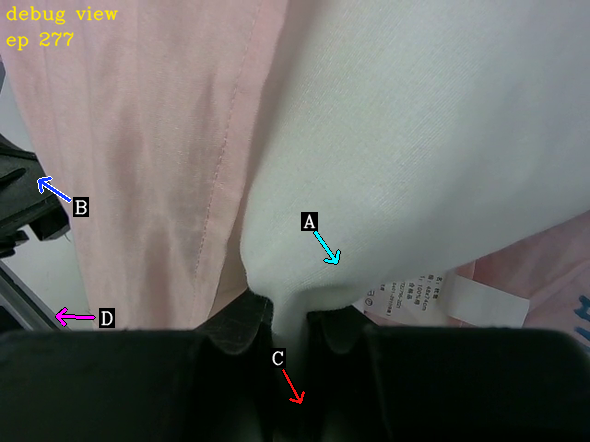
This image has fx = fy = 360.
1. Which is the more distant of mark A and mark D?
mark D
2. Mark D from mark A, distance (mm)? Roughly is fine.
458
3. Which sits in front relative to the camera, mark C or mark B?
mark C
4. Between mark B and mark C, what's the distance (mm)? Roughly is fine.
208
